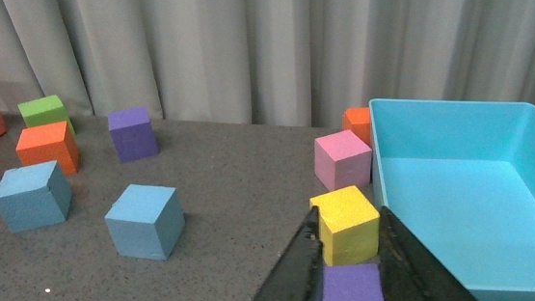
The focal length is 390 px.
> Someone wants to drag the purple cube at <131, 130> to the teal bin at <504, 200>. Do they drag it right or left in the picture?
right
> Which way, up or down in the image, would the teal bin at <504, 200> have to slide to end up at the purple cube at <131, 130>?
up
